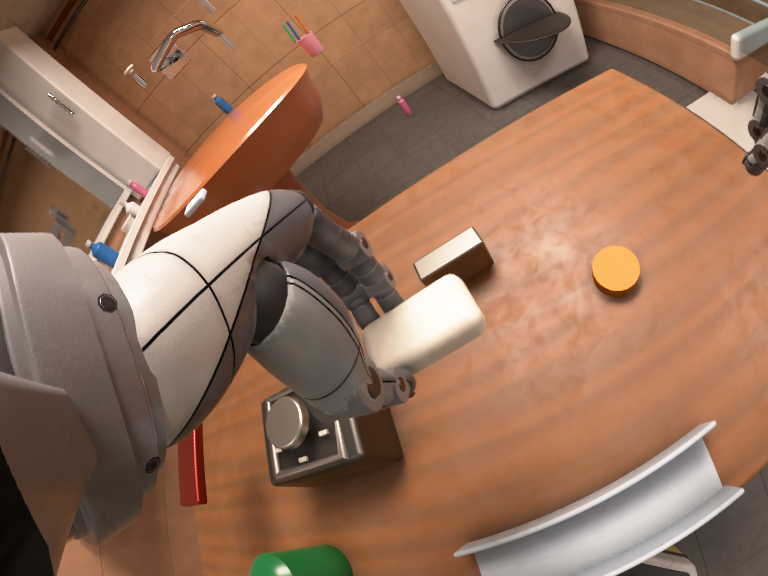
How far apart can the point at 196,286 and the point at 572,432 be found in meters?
0.382

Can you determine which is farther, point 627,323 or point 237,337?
point 627,323

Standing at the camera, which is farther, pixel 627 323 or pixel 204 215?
pixel 204 215

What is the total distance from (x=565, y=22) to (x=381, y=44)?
145.4cm

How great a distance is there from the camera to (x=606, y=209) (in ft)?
1.276

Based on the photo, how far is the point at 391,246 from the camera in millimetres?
582

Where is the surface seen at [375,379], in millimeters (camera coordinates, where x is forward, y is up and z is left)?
(118, -34, 3)

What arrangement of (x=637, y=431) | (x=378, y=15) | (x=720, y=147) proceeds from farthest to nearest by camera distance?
(x=378, y=15) > (x=720, y=147) > (x=637, y=431)

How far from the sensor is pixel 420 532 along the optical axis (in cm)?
33.2

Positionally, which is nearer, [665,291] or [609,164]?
[665,291]

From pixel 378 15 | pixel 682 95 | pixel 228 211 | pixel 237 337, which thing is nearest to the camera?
pixel 237 337

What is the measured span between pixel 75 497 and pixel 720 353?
465 millimetres

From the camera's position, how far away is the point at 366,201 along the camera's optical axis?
2051mm

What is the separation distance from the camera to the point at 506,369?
380 millimetres

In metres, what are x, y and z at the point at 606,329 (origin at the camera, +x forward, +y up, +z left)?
(0.329, -0.049, -0.265)

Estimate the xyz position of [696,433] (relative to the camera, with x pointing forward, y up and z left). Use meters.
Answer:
(0.191, -0.139, -0.299)

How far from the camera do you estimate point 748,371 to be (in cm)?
19.8

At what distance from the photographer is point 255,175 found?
1061 mm

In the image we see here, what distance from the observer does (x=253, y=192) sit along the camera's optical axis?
43.84 inches

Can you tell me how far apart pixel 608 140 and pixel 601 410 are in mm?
431

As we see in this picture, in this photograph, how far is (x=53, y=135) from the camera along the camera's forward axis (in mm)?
1042

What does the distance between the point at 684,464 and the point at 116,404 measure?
17.03 inches

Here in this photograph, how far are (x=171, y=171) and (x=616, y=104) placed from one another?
6.452 feet
